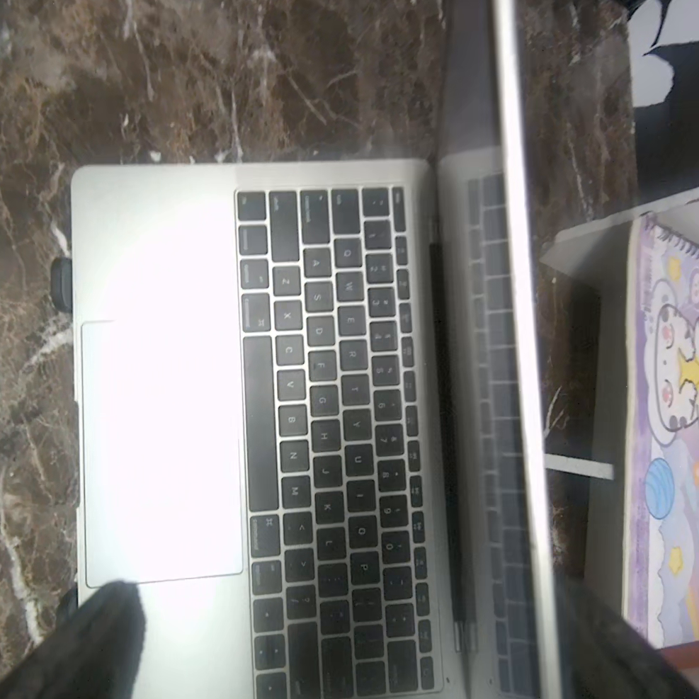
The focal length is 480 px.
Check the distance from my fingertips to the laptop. about 18.5 cm
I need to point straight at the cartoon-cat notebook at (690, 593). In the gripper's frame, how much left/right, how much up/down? 25.4 cm right / 22.3 cm down
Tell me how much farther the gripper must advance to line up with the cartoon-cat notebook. about 16.9 cm
